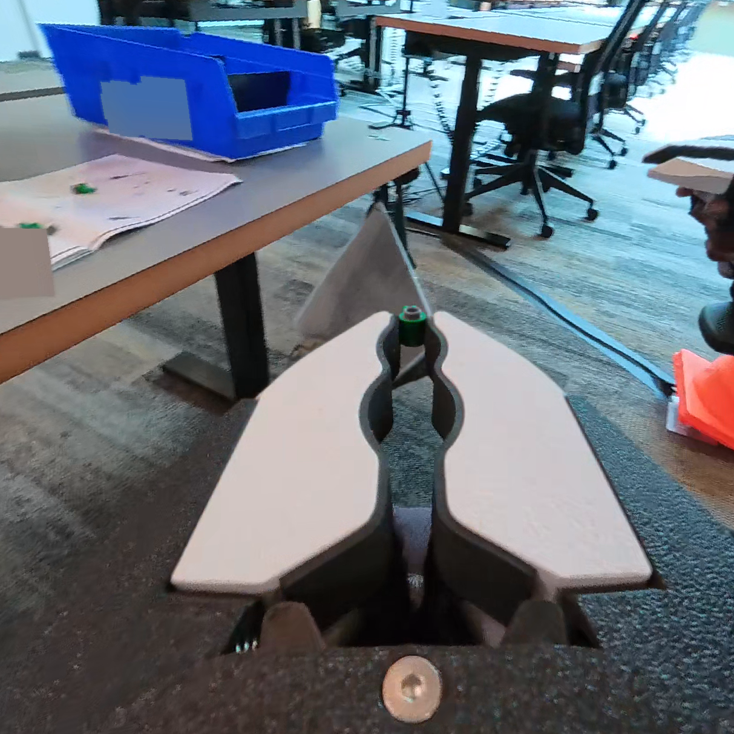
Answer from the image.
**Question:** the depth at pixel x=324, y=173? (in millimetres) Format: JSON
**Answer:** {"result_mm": 583}

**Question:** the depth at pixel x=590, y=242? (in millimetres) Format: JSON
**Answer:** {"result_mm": 2095}

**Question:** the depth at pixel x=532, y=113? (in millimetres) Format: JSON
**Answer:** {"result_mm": 1950}

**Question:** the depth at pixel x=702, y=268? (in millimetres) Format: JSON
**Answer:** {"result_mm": 1933}

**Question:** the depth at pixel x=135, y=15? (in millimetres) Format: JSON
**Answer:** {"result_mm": 2460}

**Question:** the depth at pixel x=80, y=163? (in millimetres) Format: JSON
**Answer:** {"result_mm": 569}

